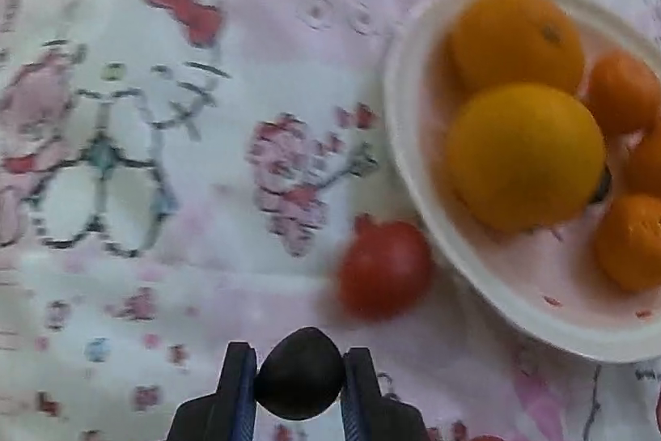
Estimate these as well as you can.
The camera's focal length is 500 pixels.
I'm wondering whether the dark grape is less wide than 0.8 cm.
no
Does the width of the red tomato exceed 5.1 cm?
no
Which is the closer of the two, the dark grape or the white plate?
the dark grape
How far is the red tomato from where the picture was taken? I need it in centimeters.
17 cm
